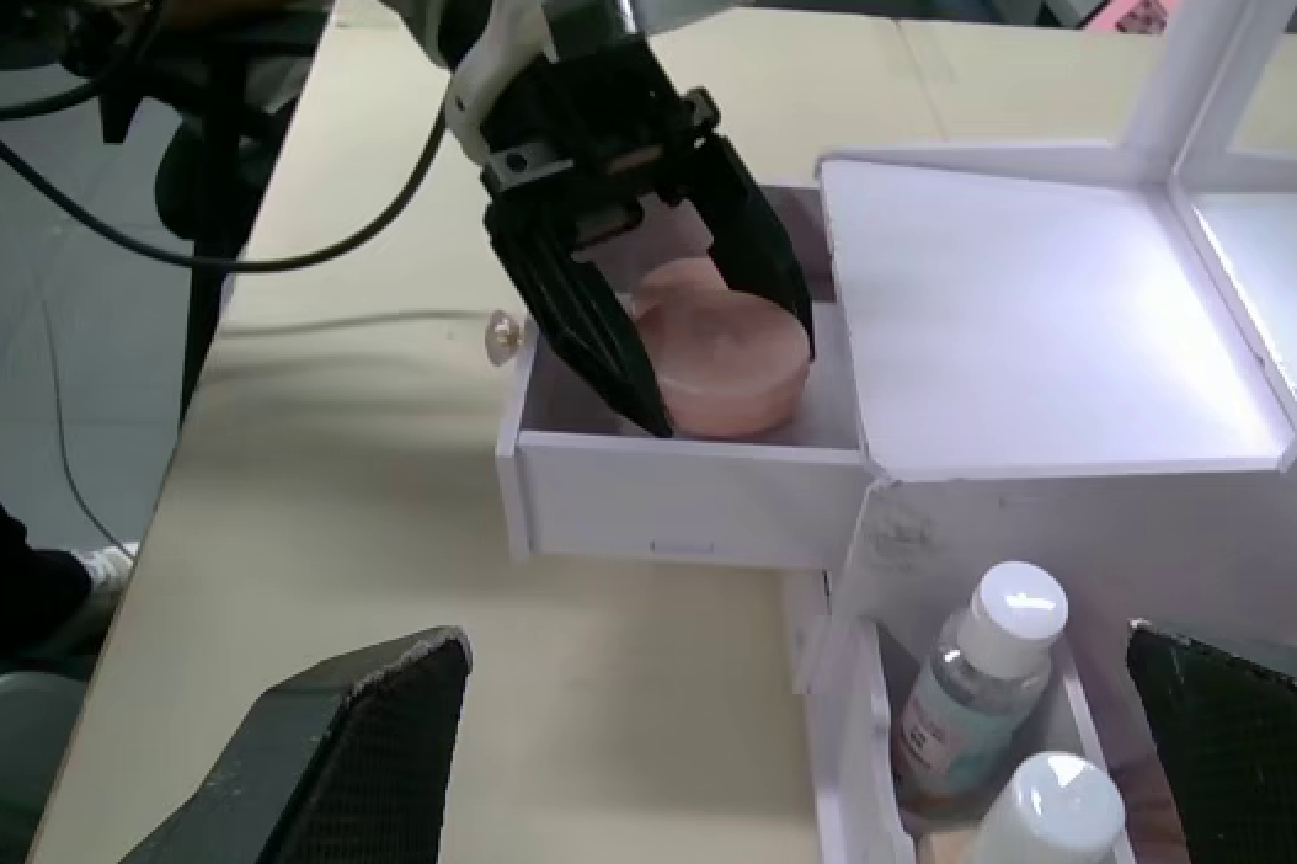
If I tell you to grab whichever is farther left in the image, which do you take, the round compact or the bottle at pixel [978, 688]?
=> the round compact
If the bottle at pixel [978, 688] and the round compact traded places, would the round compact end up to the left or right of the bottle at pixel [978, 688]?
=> right
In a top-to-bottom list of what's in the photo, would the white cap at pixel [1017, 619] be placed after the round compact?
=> yes
